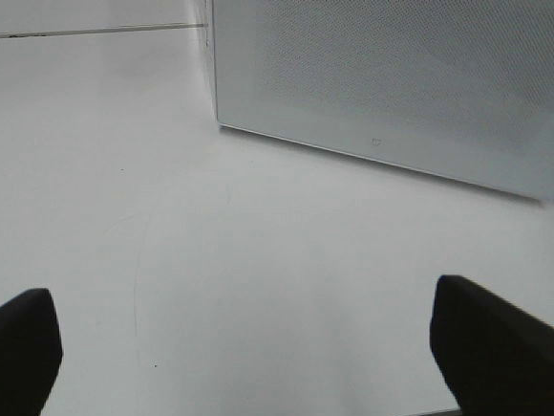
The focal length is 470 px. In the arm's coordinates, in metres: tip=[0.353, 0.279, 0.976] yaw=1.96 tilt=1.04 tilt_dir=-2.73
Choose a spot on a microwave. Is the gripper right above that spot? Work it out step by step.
Microwave: pixel (432, 86)
Going straight down, the gripper lands: below the image
Offset right in the image ≈ 0.154 m
Offset up in the image ≈ 0.276 m
Image right, in the arm's axes = (cos(yaw), sin(yaw)) = (cos(1.96), sin(1.96)) = (-0.379, 0.925)
Image up, in the arm's axes = (-sin(yaw), cos(yaw)) = (-0.925, -0.379)
Move = offset right × image right + offset up × image up = 0.154 × (-0.379, 0.925) + 0.276 × (-0.925, -0.379) = (-0.314, 0.038) m
New position = tip + move = (0.353, 0.279) + (-0.314, 0.038) = (0.039, 0.317) m
Distance to move = √((-0.314)² + 0.038²) = 0.316 m
Lined up (within 0.02 m)? 0.316 ≥ 0.02, so no
